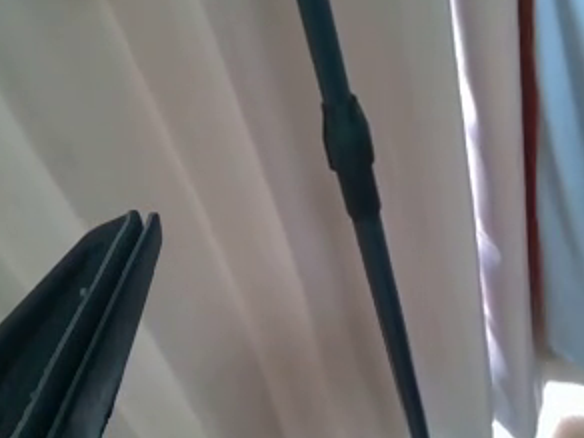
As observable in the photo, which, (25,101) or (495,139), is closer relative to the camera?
(25,101)

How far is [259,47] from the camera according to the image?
59.5 centimetres

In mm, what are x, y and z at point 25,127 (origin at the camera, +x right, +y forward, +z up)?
(-214, 555, 73)

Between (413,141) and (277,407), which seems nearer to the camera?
(413,141)

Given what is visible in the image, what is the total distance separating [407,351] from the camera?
0.58 meters

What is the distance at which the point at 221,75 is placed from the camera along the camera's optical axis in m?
0.58

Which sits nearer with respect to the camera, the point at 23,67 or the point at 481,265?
the point at 23,67

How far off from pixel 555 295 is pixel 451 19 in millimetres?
452

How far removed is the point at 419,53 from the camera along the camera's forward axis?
0.62 m

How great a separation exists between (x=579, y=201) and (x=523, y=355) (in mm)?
318

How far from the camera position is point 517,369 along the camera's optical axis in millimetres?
946

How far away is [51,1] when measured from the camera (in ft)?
1.76

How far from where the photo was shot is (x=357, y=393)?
3.030 feet

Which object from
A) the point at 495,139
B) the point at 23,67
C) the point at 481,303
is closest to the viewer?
the point at 23,67

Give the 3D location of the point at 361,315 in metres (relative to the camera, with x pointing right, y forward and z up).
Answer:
(0.092, 0.856, -0.127)

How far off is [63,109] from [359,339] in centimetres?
48.7

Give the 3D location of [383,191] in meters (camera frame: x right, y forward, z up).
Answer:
(0.104, 0.740, 0.031)

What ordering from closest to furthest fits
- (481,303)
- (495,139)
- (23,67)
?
(23,67), (495,139), (481,303)

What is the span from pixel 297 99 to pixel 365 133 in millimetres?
220

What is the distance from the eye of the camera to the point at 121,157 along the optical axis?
0.63 metres

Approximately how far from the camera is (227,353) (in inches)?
32.71

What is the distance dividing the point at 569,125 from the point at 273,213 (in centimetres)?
30.3

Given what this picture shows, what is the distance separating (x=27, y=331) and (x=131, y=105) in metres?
0.53
